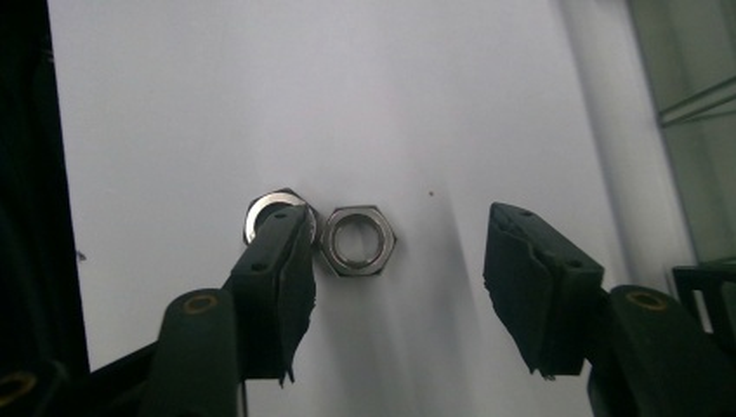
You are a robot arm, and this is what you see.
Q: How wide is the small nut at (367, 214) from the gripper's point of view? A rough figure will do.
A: About 2 cm
